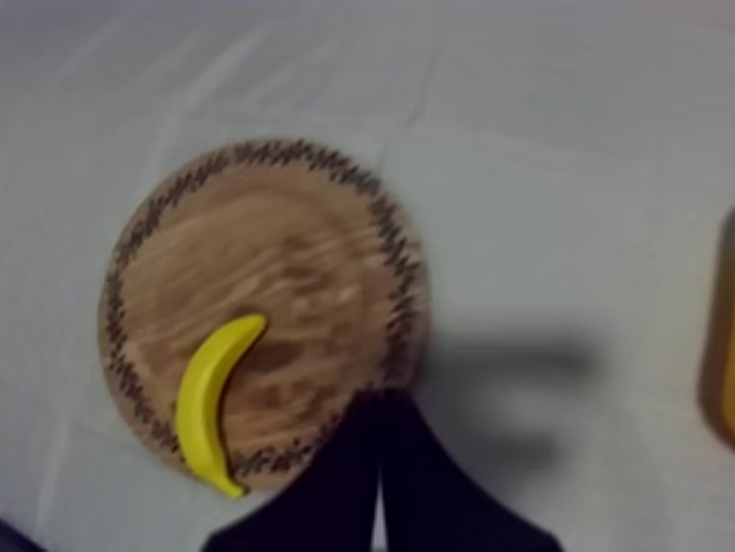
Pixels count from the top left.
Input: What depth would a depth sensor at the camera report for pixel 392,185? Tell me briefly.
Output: The camera is 47.6 cm from pixel 392,185.
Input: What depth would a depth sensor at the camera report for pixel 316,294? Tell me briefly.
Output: The camera is 46.0 cm from pixel 316,294.
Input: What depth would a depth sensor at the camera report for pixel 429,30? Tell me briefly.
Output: The camera is 51.6 cm from pixel 429,30.
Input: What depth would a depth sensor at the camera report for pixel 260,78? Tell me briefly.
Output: The camera is 53.7 cm from pixel 260,78.
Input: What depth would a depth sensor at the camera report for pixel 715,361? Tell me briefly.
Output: The camera is 38.2 cm from pixel 715,361.
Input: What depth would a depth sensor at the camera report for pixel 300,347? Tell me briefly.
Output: The camera is 45.1 cm from pixel 300,347.
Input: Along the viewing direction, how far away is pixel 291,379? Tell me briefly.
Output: I'd say 44.5 cm.
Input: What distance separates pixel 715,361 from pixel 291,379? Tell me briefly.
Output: It's about 33.7 cm.
